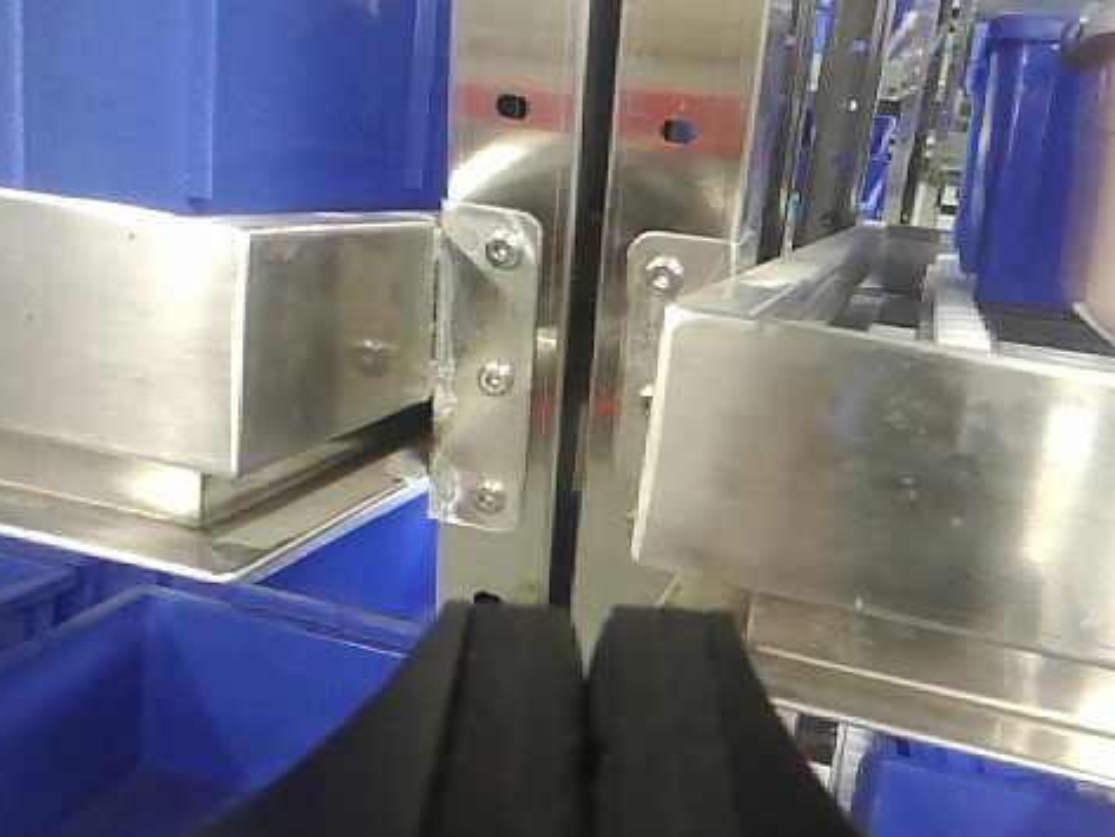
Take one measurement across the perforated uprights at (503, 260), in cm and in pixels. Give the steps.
Physical size ~ 4.7 cm
Endpoints: (438, 257), (570, 264)
Size in the image = sqrt((570 - 438)**2 + (264 - 257)**2) = 132 px
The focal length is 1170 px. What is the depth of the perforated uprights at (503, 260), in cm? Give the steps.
Depth = focal length * physical size / size in the image = 1170 * 4.7 / 132 = 41.7 cm
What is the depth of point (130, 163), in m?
0.409
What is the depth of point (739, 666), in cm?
10.5
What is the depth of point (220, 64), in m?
0.411
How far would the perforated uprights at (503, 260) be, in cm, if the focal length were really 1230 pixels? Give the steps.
Depth = focal length * physical size / size in the image = 1230 * 4.7 / 132 = 43.8 cm
